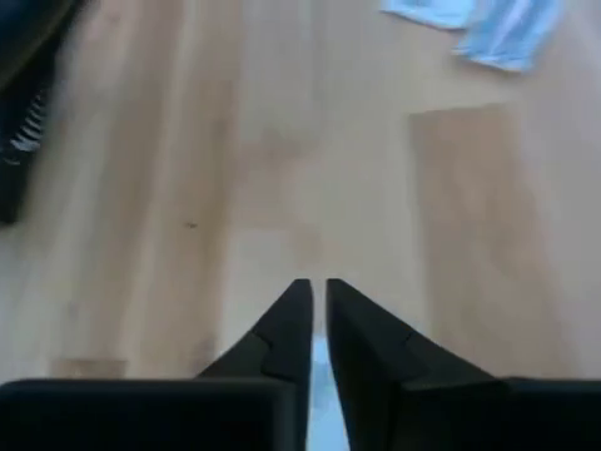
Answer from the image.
Compute the depth of the table seen at (481, 226) in camera coordinates. (Unit: millimetres) Leave out the unit.
173
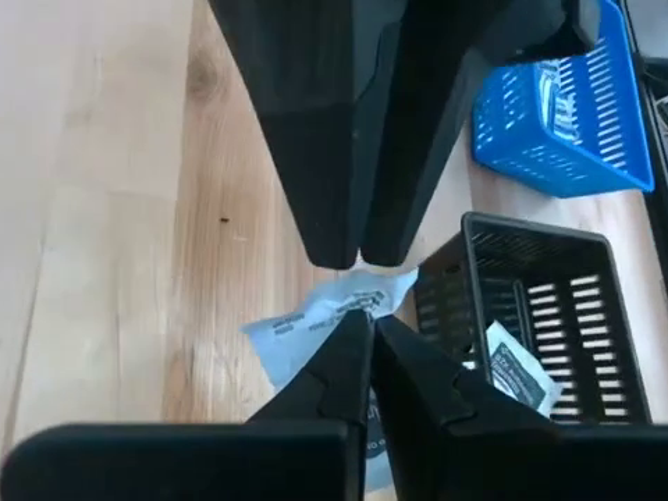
Compute the depth of the small white packet seen at (330, 309) in camera coordinates. (Unit: millimetres) Leave out the unit.
108
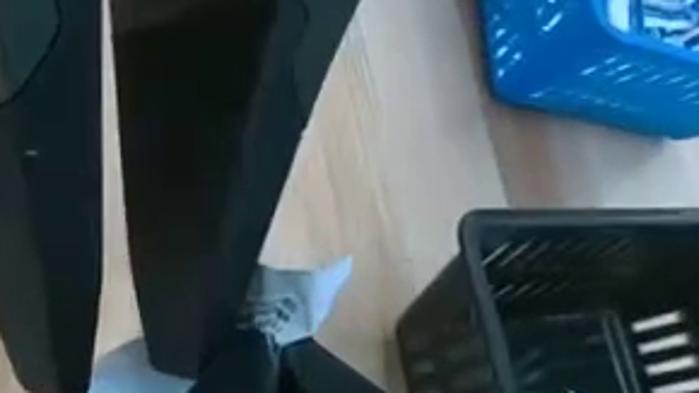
Compute the depth of point (625, 290) in camera coordinates. (Unit: millimetres) Leave out the unit.
255
